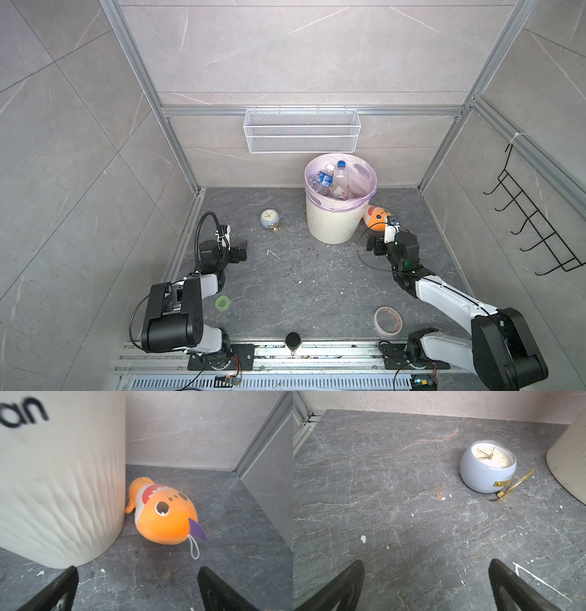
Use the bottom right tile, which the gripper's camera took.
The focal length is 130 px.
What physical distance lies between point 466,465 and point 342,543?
206 mm

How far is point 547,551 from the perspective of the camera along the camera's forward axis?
20.2cm

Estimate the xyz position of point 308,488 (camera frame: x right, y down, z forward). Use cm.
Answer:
(-20.6, -1.8, 18.1)

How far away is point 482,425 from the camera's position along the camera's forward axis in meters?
0.37

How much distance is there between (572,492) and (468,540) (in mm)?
238

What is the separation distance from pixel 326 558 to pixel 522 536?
0.27 m

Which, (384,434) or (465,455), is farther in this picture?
(384,434)

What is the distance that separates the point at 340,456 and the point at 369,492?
4.04 inches

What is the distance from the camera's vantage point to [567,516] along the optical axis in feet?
0.80

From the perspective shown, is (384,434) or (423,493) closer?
(423,493)

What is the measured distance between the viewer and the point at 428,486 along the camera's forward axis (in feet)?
0.73

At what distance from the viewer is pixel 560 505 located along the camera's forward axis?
25.5cm

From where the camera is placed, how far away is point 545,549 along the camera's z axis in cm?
20.3

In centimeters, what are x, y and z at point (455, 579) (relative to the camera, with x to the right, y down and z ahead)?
(1.9, 8.7, 15.9)

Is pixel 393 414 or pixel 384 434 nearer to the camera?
pixel 384 434

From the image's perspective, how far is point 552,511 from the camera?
244 mm

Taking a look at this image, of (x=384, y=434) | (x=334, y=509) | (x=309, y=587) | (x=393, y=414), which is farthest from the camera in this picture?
(x=393, y=414)

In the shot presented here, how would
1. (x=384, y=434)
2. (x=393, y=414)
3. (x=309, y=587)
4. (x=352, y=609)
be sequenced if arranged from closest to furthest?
(x=352, y=609), (x=309, y=587), (x=384, y=434), (x=393, y=414)

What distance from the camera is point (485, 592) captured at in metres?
0.16

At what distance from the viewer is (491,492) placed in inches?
8.85

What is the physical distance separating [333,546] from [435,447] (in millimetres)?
248

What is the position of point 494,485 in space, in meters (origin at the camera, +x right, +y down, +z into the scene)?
(0.084, -0.022, 0.206)

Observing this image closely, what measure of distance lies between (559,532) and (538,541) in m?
0.04
